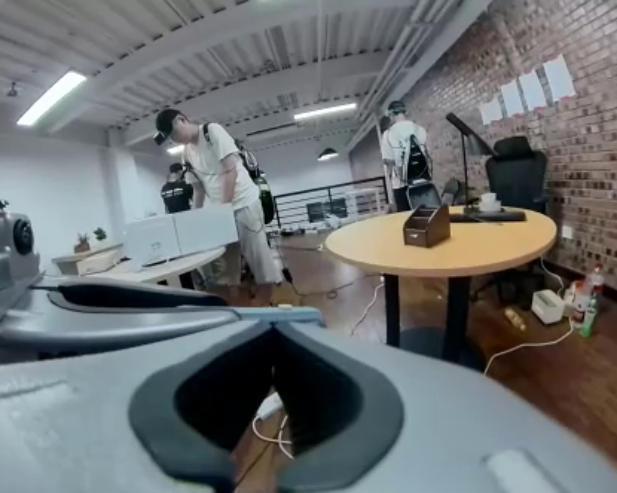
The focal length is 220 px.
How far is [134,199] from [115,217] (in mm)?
537

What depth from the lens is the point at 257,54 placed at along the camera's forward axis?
92.75 inches

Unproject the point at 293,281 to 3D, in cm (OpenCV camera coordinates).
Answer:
(-17.1, 41.4, 265.7)

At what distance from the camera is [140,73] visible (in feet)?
5.336

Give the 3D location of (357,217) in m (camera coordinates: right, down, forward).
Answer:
(1.109, -0.635, 5.010)

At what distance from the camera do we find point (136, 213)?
12.071 feet

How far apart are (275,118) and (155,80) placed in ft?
9.186

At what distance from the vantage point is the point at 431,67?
93.69 inches

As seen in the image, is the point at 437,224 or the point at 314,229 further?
the point at 314,229

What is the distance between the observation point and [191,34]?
146.8cm

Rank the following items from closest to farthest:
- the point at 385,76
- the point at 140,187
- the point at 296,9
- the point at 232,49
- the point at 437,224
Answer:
the point at 437,224 → the point at 296,9 → the point at 232,49 → the point at 385,76 → the point at 140,187

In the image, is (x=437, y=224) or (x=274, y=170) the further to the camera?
(x=274, y=170)

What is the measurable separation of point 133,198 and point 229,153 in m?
3.733

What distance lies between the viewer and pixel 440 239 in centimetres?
77.0

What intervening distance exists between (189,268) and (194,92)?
11.647ft

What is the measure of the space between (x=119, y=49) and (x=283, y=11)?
1.922m

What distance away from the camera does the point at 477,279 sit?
1772 millimetres

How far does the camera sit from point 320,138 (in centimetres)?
482.6

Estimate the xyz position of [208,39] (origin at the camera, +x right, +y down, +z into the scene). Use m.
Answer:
(-0.937, -2.047, 1.505)

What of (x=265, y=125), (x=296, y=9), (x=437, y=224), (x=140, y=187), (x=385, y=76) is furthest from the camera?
(x=265, y=125)

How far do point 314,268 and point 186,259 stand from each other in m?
1.997

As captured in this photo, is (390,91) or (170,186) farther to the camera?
(390,91)

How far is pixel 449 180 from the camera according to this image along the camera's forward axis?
2938 millimetres
